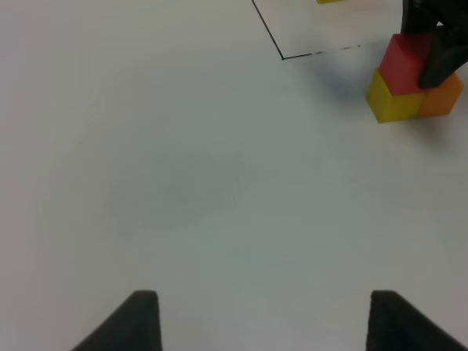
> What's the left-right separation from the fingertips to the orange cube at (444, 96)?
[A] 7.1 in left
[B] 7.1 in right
B
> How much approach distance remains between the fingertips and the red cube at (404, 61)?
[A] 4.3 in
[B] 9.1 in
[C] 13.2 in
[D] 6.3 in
C
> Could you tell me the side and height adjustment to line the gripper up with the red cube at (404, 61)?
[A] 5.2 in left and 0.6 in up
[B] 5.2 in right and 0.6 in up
B
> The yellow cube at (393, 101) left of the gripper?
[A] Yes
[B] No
B
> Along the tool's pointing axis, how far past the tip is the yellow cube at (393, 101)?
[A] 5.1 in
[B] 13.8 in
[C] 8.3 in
B
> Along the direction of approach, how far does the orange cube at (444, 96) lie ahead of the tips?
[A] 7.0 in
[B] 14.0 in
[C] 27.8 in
B
